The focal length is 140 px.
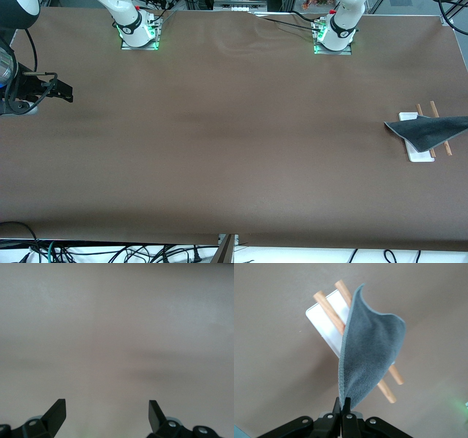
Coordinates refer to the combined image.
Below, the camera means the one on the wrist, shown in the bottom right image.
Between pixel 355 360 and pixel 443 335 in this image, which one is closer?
pixel 355 360

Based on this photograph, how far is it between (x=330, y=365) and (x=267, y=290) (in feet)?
0.71

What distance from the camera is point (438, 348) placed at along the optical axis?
1.419 ft

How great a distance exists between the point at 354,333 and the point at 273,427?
337mm

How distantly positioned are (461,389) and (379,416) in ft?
1.02

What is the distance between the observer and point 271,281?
29.5 cm

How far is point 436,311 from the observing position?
1.322 ft

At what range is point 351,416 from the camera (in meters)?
0.12

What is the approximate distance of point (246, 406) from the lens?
0.34 metres

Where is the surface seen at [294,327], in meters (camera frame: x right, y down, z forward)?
(-0.133, -0.055, 0.325)

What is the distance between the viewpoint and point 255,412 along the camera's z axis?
0.34 m

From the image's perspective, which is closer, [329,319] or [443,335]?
[329,319]

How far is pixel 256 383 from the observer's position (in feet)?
1.08

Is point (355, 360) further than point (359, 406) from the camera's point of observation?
No

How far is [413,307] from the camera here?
383 mm

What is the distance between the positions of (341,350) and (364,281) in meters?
0.24

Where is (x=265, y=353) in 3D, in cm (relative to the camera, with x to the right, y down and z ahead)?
(-19.9, 0.3, 32.1)
